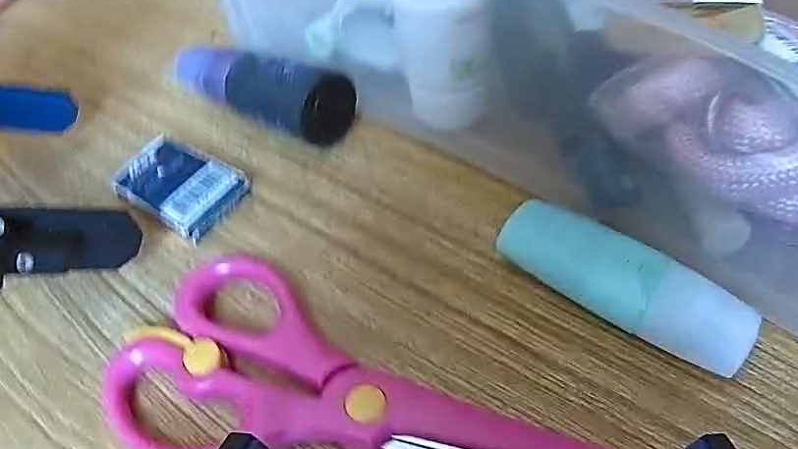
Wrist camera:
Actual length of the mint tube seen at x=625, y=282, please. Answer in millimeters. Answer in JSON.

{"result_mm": 71}

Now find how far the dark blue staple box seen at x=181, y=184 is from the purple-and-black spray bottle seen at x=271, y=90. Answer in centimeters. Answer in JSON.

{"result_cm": 4.2}

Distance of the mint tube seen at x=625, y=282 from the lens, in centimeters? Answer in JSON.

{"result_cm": 14.4}

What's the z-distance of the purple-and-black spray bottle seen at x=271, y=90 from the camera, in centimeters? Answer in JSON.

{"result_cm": 18.0}

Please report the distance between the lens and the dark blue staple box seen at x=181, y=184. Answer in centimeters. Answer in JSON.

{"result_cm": 17.8}

